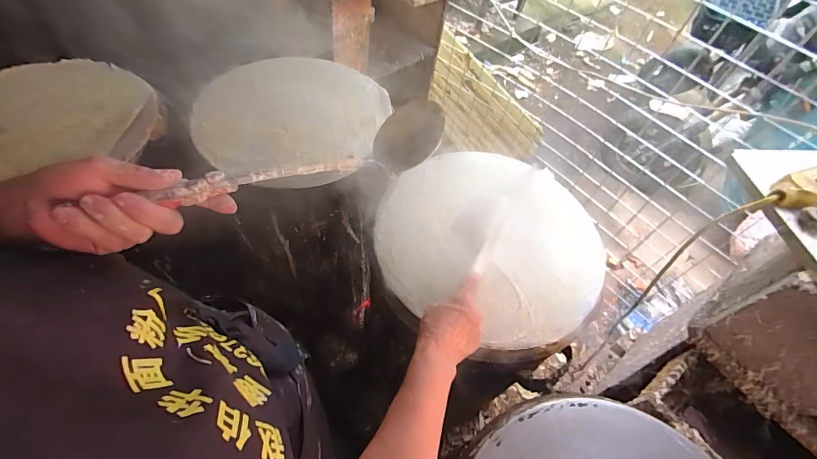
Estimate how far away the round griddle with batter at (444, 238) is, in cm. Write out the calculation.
Opposite edges: (373, 250), (604, 250)
Real size ≈ 37.8 cm
Size in the image = 604 − 373 = 231 px
Focal length ≈ 380 px
Distance from the camera = focal length × real size ÷ size in the image = 380 × 37.8 ÷ 231 = 62.2 cm
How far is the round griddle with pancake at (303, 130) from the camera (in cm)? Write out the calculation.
Opposite edges: (189, 113), (392, 113)
Real size ≈ 40.0 cm
Size in the image = 392 − 189 = 203 px
Distance from the camera = focal length × real size ÷ size in the image = 380 × 40.0 ÷ 203 = 74.9 cm
